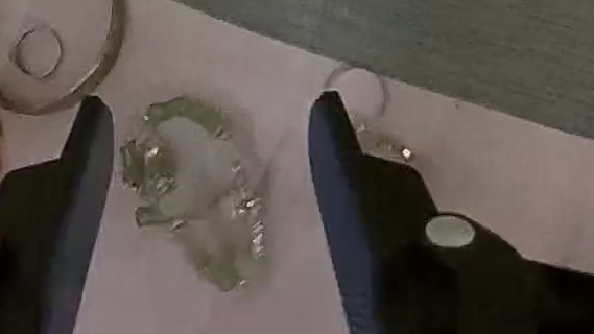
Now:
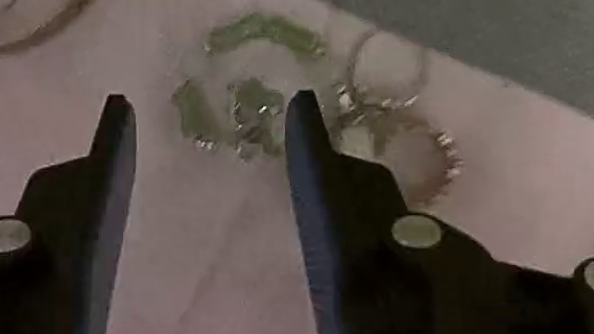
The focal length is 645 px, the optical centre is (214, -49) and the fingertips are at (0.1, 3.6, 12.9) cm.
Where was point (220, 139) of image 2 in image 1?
[231, 170]
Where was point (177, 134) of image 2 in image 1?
[196, 168]
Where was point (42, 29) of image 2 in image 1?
[79, 88]
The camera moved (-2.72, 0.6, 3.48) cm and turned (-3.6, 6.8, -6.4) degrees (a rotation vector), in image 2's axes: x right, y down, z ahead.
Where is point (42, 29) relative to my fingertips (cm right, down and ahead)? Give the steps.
In image 1: (79, 88)
Lens distortion: small
Corrected for the turn = (79, 88) rotated by (3.6, -6.8, 6.4) degrees = (-14, 30)
Parallax in x = -14 − 42 = -56 px
Pixels from centre = -14 − 214 = -228 px
Depth = (focal length × move right − pixels from centre × move ahead) ÷ parallax = (645 × (-2.72) − (-228) × 3.48) ÷ (-56) = (-1754.4 − (-793.44)) ÷ (-56) = -960.96 ÷ (-56) = 17.2 cm
Right of the camera = (x − centre x) × depth ÷ focal length = (42 − 214) × 17.2 ÷ 645 = -4.6 cm
Down from the camera = (y − centre y) × depth ÷ focal length = (29 − (-49)) × 17.2 ÷ 645 = 2.1 cm
Offset = (right, down, depth) − fingertips = (-4.6, 2.1, 17.2) − (0.1, 3.6, 12.9) = (-4.7, -1.5, 4.3) cm
Between the fingers? no
